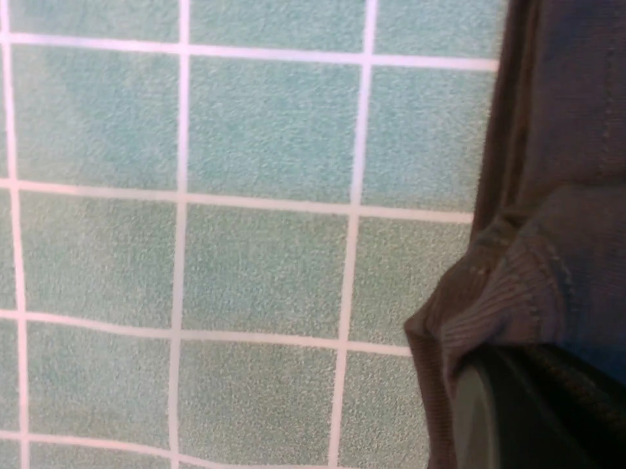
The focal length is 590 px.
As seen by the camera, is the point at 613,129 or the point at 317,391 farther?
the point at 317,391

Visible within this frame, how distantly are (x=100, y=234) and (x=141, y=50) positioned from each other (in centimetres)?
5.2

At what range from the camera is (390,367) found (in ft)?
0.555

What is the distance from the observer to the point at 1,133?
159 millimetres

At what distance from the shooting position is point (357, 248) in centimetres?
16.2

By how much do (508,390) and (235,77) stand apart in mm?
101

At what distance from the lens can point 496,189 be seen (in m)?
0.156

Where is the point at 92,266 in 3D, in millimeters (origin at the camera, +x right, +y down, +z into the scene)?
(-63, 9, 166)

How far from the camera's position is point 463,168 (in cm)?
15.7

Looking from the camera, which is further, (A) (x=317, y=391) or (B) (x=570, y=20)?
(A) (x=317, y=391)

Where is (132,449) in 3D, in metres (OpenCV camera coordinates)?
(-0.055, 0.066, 0.177)

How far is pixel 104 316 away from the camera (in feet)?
0.553

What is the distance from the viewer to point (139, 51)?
0.154m

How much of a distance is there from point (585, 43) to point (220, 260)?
10.7 centimetres

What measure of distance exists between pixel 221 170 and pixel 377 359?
6.9 cm

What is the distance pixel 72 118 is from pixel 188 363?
0.251 ft

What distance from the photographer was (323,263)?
16.4 centimetres

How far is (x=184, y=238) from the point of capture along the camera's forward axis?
6.44 inches

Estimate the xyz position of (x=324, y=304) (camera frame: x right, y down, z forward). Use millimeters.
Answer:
(3, 20, 166)

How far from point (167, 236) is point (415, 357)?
7.5cm
